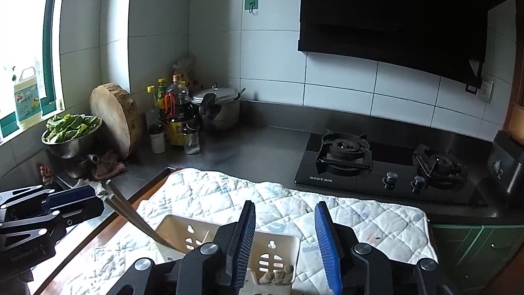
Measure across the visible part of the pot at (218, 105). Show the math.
True span ≈ 19.4 cm
Edges: (214, 130), (219, 87)
Span in pixels = √((219 - 214)² + (130 - 87)²) = 43 px
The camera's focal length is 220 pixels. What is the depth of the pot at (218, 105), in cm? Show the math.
Depth = focal length · true span / span in pixels = 220 · 19.4 / 43 = 99.3 cm
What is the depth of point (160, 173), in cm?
67.6
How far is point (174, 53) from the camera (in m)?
0.963
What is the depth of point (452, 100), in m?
0.844
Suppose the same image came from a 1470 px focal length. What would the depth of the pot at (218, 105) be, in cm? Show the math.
Depth = focal length · true span / span in pixels = 1470 · 19.4 / 43 = 663.2 cm
